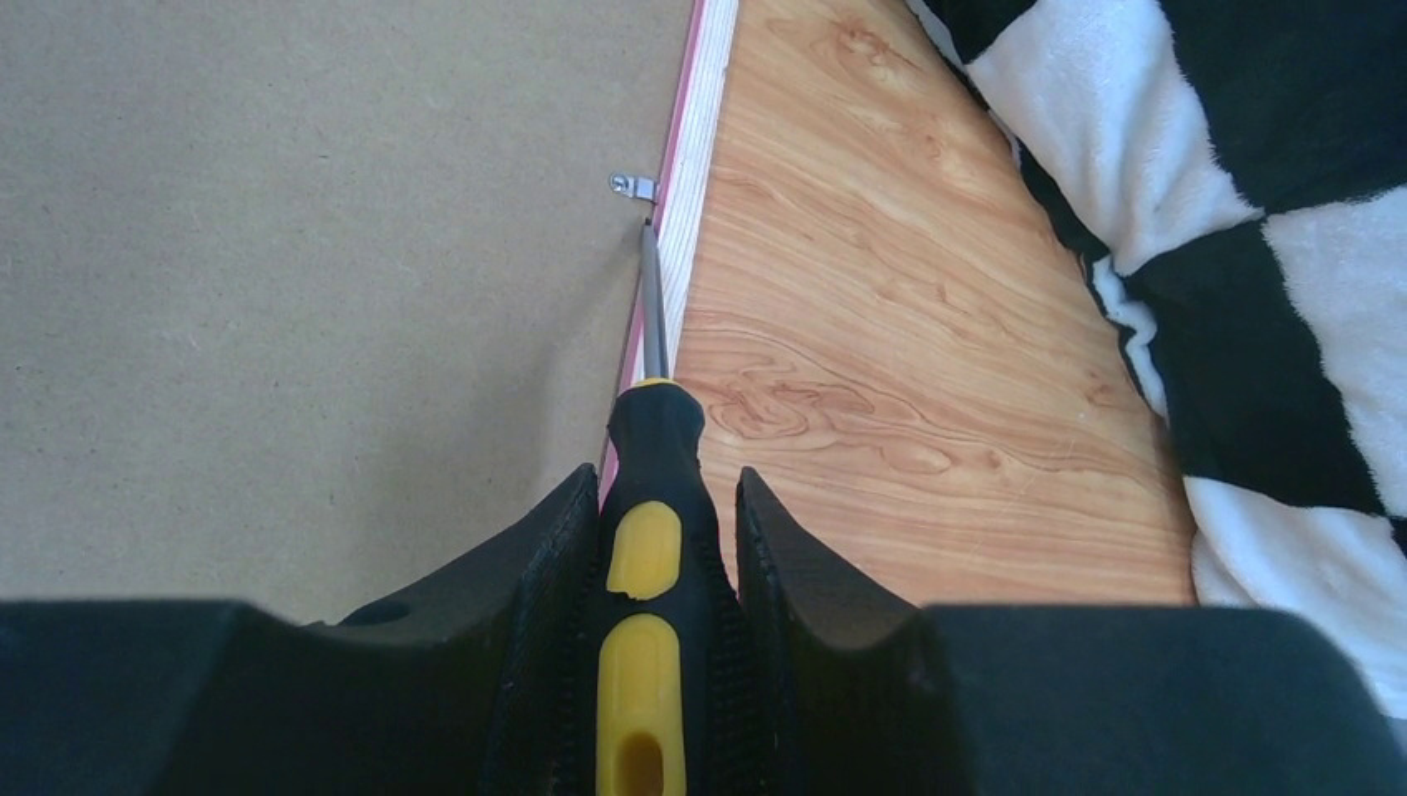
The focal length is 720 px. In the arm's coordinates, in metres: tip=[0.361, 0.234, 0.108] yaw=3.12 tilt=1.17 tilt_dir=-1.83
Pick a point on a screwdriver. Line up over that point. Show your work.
Screwdriver: pixel (666, 655)
Spot straight below the gripper: (668, 487)
Gap right in the picture: about -0.021 m
Gap up in the picture: about -0.028 m
Picture right, in the arm's axes = (cos(yaw), sin(yaw)) = (cos(3.12), sin(3.12)) = (-1.000, 0.022)
Picture up, in the arm's axes = (-sin(yaw), cos(yaw)) = (-0.022, -1.000)
Move = gap right * picture right + gap up * picture up = -0.021 * (-1.000, 0.022) + (-0.028) * (-0.022, -1.000) = (0.022, 0.028) m
Target = tip + move = (0.361, 0.234) + (0.022, 0.028) = (0.383, 0.262) m
Distance to move = sqrt(0.022^2 + 0.028^2) = 0.036 m
Already lined up (within 0.02 m)? 0.036 >= 0.02, so no
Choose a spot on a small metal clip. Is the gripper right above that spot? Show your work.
Small metal clip: pixel (632, 186)
Spot straight below the gripper: (668, 487)
Gap right in the picture: about 0.020 m (measured parallel to the ground, though from here the point appears left of the landing spot)
Gap up in the picture: about 0.110 m
Picture right, in the arm's axes = (cos(yaw), sin(yaw)) = (cos(3.12), sin(3.12)) = (-1.000, 0.022)
Picture up, in the arm's axes = (-sin(yaw), cos(yaw)) = (-0.022, -1.000)
Move = gap right * picture right + gap up * picture up = 0.020 * (-1.000, 0.022) + 0.110 * (-0.022, -1.000) = (-0.022, -0.110) m
Target = tip + move = (0.361, 0.234) + (-0.022, -0.110) = (0.339, 0.124) m
Distance to move = sqrt((-0.022)^2 + (-0.110)^2) = 0.112 m
Lined up (within 0.02 m)? 0.112 >= 0.02, so no
